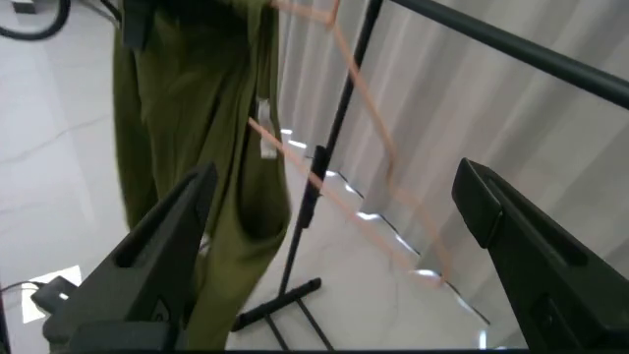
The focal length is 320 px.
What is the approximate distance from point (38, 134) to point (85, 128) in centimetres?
20.6

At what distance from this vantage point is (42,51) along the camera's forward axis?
229.9 centimetres

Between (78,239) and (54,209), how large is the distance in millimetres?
204

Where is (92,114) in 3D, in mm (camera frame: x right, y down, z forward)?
(-1320, -375, 1887)

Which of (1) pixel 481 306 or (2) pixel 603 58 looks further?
(1) pixel 481 306

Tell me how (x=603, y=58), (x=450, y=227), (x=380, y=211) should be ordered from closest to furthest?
1. (x=603, y=58)
2. (x=450, y=227)
3. (x=380, y=211)

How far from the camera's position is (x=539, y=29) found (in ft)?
3.096

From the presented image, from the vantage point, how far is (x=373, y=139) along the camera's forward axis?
1.620m

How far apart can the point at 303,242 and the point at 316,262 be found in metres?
0.119

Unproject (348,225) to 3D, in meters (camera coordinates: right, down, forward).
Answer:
(0.187, 0.254, 1.661)

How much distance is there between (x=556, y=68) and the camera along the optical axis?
0.413 m

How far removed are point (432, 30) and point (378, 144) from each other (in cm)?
58.2

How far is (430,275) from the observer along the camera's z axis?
1515 mm

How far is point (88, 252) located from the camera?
122.6 centimetres

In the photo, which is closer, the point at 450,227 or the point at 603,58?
the point at 603,58

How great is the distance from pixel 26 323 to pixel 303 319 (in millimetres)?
910

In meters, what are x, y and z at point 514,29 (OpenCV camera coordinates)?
(0.638, -0.464, 0.992)

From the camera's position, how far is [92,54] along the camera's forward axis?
2.456 meters

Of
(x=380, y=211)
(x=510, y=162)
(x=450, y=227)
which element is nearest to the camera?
(x=510, y=162)

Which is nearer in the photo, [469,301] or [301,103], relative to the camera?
[469,301]

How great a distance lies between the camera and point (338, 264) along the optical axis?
1.453 meters

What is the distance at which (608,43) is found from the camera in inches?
32.67

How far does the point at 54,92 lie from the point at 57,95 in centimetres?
4.7
